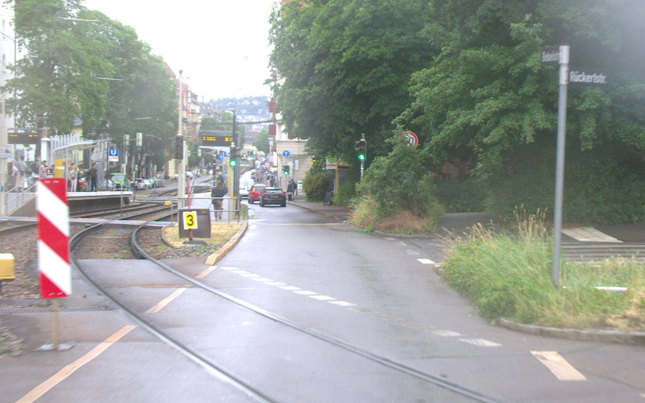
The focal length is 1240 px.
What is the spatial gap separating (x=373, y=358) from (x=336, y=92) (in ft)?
144

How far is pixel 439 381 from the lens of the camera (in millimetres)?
9013

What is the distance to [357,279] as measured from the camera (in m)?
17.8

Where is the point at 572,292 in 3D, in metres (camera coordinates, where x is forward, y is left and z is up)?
(13.35, -2.67, -0.97)

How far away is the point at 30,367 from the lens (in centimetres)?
1016

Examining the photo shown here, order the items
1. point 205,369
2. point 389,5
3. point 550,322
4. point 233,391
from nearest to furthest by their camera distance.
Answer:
point 233,391 < point 205,369 < point 550,322 < point 389,5

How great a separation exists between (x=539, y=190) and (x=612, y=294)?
18.2 meters

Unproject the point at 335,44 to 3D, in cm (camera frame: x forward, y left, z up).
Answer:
(5186, -56, 649)

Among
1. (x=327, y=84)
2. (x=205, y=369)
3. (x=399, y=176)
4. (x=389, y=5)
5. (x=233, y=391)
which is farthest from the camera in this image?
(x=327, y=84)

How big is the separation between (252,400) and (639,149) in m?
25.4

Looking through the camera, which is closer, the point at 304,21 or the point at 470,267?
the point at 470,267

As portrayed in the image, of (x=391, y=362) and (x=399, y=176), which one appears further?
(x=399, y=176)

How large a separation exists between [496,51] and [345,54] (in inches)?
868

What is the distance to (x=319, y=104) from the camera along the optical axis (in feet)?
179

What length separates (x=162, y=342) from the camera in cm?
1056

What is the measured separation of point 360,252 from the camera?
23999 millimetres

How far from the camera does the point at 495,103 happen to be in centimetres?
2921

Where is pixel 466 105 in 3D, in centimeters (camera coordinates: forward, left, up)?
(3477, -402, 267)

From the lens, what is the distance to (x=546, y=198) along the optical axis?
102 ft

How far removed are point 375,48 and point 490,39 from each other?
59.0 feet

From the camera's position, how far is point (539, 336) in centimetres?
1183

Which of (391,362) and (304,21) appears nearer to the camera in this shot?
(391,362)

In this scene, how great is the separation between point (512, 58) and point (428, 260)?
9466 millimetres
